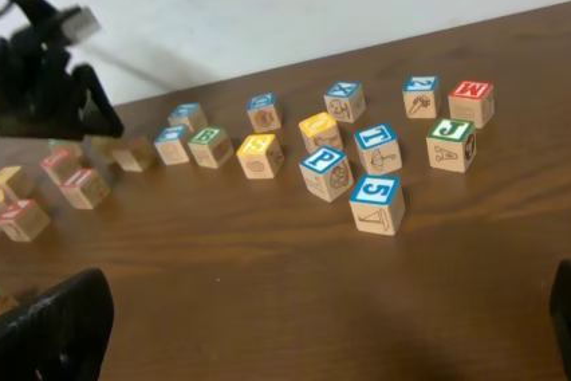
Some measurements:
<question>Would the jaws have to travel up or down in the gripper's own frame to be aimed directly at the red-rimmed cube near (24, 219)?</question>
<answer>down</answer>
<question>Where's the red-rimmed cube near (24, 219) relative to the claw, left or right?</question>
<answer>left</answer>
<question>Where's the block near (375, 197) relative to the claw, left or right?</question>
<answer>right</answer>
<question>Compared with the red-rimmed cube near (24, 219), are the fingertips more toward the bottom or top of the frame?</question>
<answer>bottom</answer>
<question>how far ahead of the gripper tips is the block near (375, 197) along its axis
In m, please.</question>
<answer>0.190</answer>
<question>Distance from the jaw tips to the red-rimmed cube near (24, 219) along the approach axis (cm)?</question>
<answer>27.5</answer>
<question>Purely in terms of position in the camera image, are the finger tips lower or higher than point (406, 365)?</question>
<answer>higher</answer>
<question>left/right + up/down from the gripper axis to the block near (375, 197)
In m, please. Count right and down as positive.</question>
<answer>0.036, 0.086</answer>
